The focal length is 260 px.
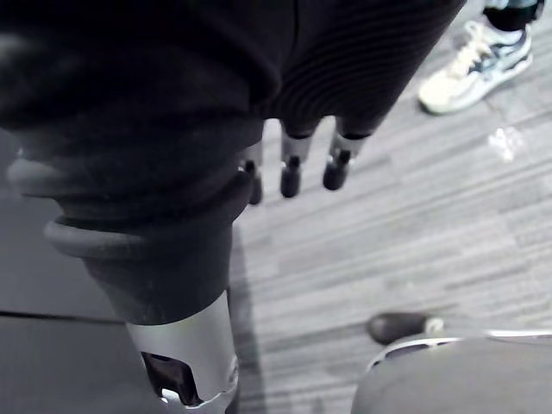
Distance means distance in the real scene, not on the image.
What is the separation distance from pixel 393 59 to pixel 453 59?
29.32 inches

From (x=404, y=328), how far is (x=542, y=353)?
1.124 ft

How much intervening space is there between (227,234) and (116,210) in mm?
27

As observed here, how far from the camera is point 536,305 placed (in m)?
0.422

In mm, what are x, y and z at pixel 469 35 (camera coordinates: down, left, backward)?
(-363, -402, -516)

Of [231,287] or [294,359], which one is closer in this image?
[294,359]

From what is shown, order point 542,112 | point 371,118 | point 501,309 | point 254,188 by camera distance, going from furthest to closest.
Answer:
point 542,112
point 501,309
point 254,188
point 371,118

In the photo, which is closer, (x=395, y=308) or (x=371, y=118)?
(x=371, y=118)

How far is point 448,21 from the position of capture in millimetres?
63

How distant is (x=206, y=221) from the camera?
0.063 m

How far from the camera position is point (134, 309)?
0.069 metres

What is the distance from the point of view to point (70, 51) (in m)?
0.038

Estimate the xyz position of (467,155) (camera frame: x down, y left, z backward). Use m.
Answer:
(-0.124, -0.406, -0.533)

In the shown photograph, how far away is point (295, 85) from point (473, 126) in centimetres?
64.6

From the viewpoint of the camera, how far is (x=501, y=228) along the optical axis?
0.473 metres

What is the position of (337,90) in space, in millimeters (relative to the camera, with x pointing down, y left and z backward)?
(-37, -20, -76)

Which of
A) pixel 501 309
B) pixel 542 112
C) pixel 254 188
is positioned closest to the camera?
pixel 254 188

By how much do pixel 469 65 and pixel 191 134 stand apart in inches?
27.54

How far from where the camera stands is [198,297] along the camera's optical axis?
0.073 meters

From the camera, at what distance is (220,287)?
0.256 ft

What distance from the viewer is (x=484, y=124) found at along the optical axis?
53.7 cm

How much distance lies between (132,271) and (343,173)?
0.125m

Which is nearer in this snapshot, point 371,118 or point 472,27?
point 371,118
